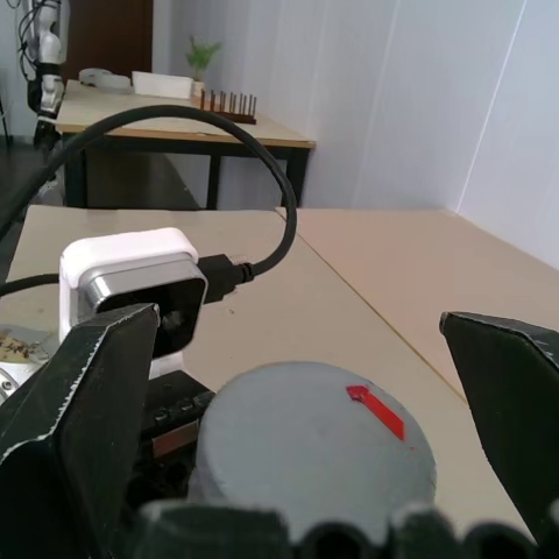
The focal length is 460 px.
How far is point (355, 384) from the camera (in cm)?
10.8
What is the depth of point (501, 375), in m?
0.081
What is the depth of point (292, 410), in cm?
9.8
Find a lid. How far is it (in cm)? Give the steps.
Pixel: (316, 451)
Edges: (199, 432), (436, 474)
Size in the image = sqrt((436 - 199)^2 + (474 - 432)^2) = 241 px
Physical size: about 4.9 cm
Distance = focal length * physical size / size in the image = 460 * 4.9 / 241 = 9.4 cm
